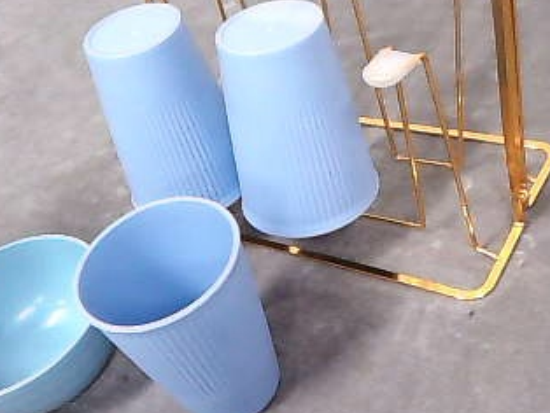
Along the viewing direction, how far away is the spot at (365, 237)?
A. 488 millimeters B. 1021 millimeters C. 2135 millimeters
A
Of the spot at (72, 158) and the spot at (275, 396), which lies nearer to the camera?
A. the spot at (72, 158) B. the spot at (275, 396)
B
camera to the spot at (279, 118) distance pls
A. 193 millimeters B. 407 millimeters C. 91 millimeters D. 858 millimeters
B
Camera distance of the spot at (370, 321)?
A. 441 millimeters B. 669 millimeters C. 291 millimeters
A
